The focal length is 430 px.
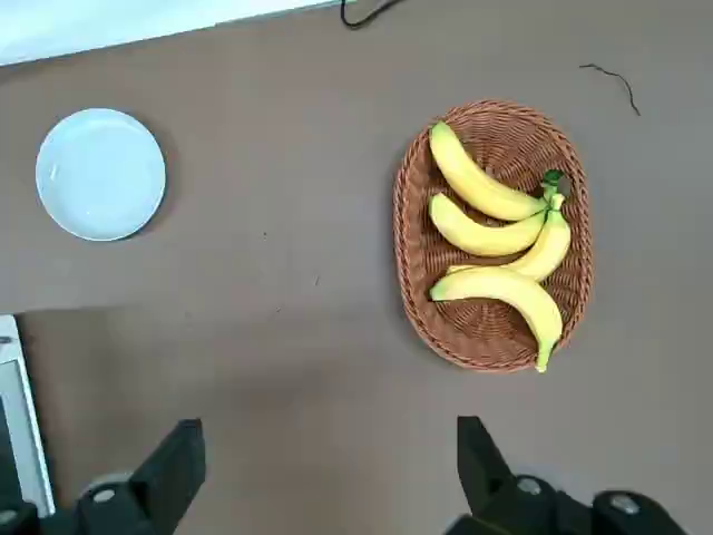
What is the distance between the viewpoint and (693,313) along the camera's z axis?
606 mm

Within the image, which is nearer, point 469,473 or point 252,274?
point 469,473

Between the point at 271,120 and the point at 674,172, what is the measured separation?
57.2 centimetres

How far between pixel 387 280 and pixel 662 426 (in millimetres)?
446

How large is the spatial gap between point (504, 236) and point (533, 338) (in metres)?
0.141

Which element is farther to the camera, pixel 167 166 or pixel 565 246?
pixel 167 166

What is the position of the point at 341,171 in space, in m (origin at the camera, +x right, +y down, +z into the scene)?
(-0.023, -0.139, 0.610)

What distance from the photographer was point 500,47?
0.599 m

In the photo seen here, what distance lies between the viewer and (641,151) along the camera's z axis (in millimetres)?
600

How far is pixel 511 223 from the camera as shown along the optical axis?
0.592 meters

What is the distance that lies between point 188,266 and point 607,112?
2.073 ft

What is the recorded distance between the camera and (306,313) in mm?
618

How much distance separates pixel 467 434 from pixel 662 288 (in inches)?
24.63

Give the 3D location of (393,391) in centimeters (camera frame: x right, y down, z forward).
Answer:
(5.1, 17.6, 61.9)

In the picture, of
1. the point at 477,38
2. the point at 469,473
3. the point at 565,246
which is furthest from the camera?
the point at 477,38

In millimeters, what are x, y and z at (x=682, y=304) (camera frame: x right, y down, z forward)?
(459, 50, 606)

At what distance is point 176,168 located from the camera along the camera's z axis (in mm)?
615

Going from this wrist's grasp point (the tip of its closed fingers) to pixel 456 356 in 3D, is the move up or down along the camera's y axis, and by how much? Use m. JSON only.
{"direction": "down", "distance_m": 0.059}

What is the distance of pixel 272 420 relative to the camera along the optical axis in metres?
0.625

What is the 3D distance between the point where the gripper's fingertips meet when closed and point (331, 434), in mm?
504

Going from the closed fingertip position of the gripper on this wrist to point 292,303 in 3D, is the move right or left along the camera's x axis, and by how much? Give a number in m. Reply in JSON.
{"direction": "left", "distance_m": 0.085}

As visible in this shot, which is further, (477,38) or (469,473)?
(477,38)

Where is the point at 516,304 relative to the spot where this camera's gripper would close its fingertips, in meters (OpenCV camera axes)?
(0.208, -0.010, 0.387)

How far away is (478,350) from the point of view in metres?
0.581

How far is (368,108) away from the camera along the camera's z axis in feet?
1.989

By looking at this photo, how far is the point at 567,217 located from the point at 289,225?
14.80 inches

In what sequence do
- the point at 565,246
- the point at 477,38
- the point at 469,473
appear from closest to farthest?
the point at 469,473 → the point at 565,246 → the point at 477,38
